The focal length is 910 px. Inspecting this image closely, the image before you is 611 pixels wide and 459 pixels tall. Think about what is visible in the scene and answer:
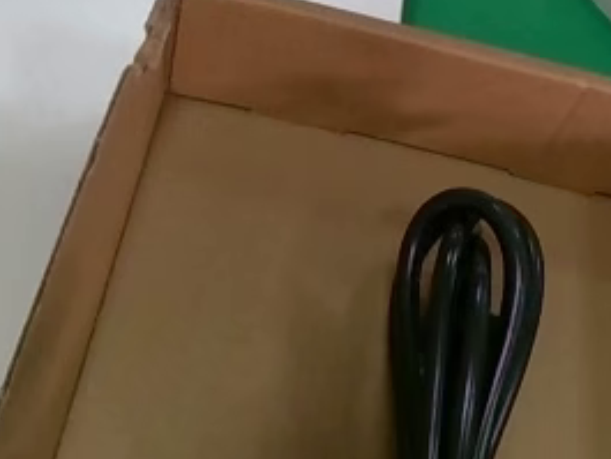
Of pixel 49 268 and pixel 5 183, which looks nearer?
pixel 49 268

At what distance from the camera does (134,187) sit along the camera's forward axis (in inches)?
10.66

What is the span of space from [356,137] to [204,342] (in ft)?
0.275

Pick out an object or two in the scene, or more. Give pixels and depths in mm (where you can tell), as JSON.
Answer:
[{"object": "box wall", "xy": [416, 88], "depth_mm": 269}, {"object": "cord", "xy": [462, 342]}]

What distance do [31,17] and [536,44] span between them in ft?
0.592

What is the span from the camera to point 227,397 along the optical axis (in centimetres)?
25.1

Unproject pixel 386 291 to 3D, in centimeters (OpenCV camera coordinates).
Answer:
(2.5, 1.8, 27.3)

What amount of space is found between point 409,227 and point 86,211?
0.296ft

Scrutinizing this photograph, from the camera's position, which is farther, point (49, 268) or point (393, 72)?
point (393, 72)

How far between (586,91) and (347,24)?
0.074 meters

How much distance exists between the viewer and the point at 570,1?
1.129ft

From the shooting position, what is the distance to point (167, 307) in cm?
25.9

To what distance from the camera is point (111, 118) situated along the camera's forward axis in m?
0.232

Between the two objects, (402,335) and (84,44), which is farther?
(84,44)

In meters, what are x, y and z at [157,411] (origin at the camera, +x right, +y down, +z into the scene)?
(-0.038, 0.047, 0.247)

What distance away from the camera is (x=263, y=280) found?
26.7 centimetres

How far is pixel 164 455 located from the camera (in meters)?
0.243

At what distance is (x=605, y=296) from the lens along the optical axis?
0.285 m
